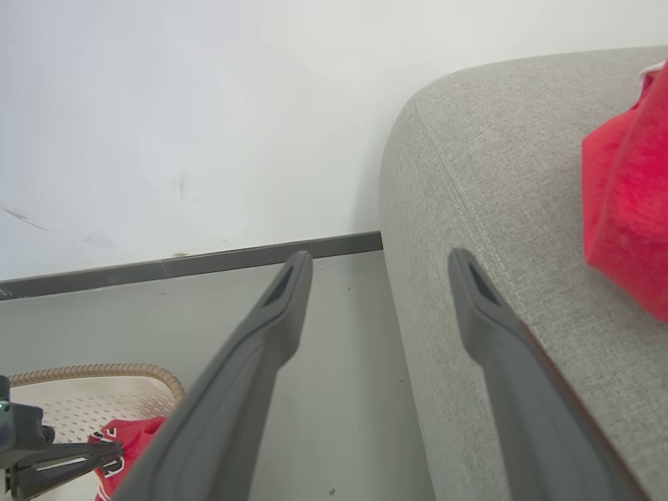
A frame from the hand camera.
| pixel (146, 272) depth beyond pixel (623, 404) | 52 cm |
| pixel (447, 209) depth beyond pixel (662, 113) | 13 cm |
| pixel (356, 260) depth beyond pixel (630, 282) | 52 cm |
| pixel (360, 478) range from camera | 40 cm |
| Distance (pixel (356, 260), pixel (662, 113)) | 55 cm |
| pixel (447, 209) ↔ pixel (623, 404) distance | 14 cm |
